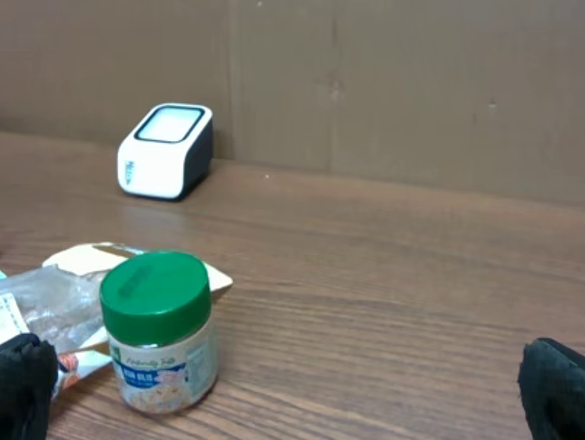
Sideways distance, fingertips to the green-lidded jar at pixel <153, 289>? 8.8 cm to the left, roughly.
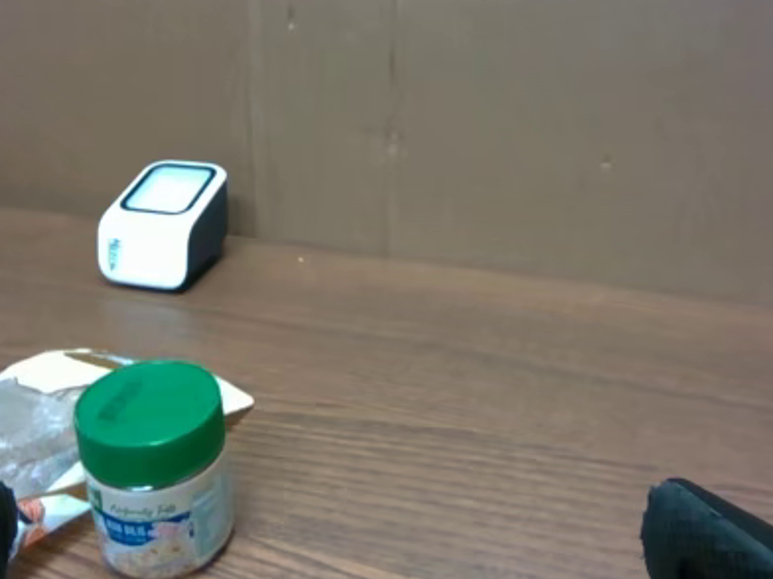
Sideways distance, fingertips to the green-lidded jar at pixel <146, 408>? 8.9 cm to the left, roughly.
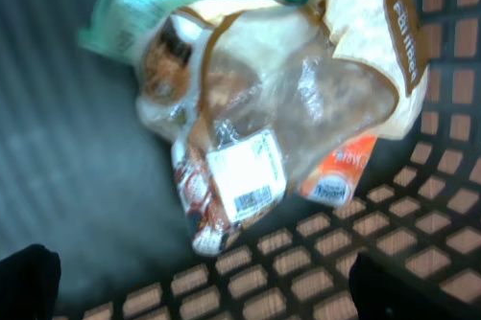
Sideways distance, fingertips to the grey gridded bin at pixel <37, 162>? 10.5 cm to the left, roughly.
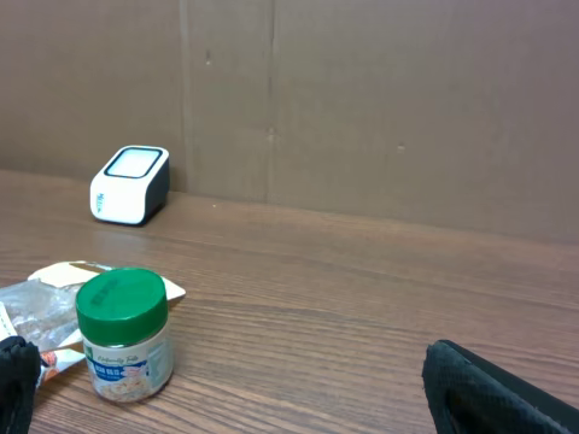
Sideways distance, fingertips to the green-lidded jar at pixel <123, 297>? 8.6 cm to the left, roughly.
